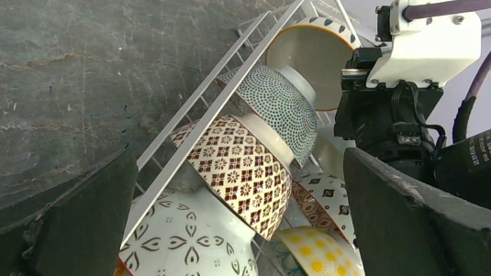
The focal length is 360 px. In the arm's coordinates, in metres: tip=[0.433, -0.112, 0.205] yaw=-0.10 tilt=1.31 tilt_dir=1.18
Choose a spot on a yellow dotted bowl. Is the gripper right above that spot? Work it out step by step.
Yellow dotted bowl: at (334, 273)
Spot straight below the gripper: (54, 184)
Error right in the image ≈ 0.192 m
Error up in the image ≈ -0.071 m
Image right, in the arm's axes = (cos(yaw), sin(yaw)) = (cos(-0.10), sin(-0.10)) = (0.995, -0.100)
Image up, in the arm's axes = (-sin(yaw), cos(yaw)) = (0.100, 0.995)
Move = error right * image right + error up * image up = 0.192 * (0.995, -0.100) + (-0.071) * (0.100, 0.995) = (0.184, -0.090) m
Goal = tip + move = (0.433, -0.112) + (0.184, -0.090) = (0.617, -0.202) m
Length of the move = sqrt(0.184^2 + (-0.090)^2) = 0.205 m
Lined up (within 0.02 m)? 0.205 >= 0.02, so no
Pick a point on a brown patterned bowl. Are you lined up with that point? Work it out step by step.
Brown patterned bowl: at (244, 170)
Spot straight below the gripper: (54, 184)
Error right in the image ≈ 0.075 m
Error up in the image ≈ 0.006 m
Image right, in the arm's axes = (cos(yaw), sin(yaw)) = (cos(-0.10), sin(-0.10)) = (0.995, -0.100)
Image up, in the arm's axes = (-sin(yaw), cos(yaw)) = (0.100, 0.995)
Move = error right * image right + error up * image up = 0.075 * (0.995, -0.100) + 0.006 * (0.100, 0.995) = (0.075, -0.002) m
Goal = tip + move = (0.433, -0.112) + (0.075, -0.002) = (0.508, -0.114) m
Length of the move = sqrt(0.075^2 + (-0.002)^2) = 0.075 m
Lined up (within 0.02 m)? 0.075 >= 0.02, so no
